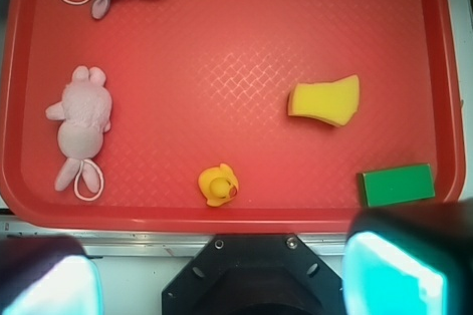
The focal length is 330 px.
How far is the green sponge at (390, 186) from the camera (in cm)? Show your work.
Actual size ≈ 6.7 cm
Opposite edges: (358, 191), (433, 180)
Size in the image = √((433 − 358)² + (191 − 180)²) = 76 px
Distance from the camera = focal length × actual size / size in the image = 330 × 6.7 / 76 = 29.1 cm
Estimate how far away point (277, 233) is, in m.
0.266
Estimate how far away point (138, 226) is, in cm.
26.5
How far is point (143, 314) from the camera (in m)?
0.278
